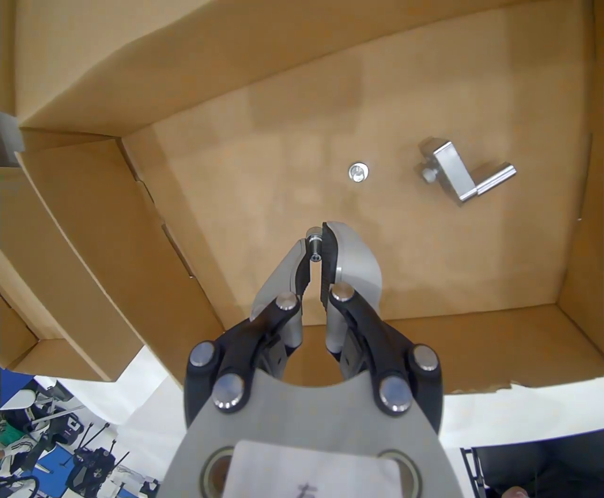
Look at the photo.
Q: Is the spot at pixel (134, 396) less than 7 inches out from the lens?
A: no
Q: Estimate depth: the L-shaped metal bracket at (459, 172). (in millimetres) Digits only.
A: 120
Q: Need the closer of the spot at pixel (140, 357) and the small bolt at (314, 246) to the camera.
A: small bolt at (314, 246)
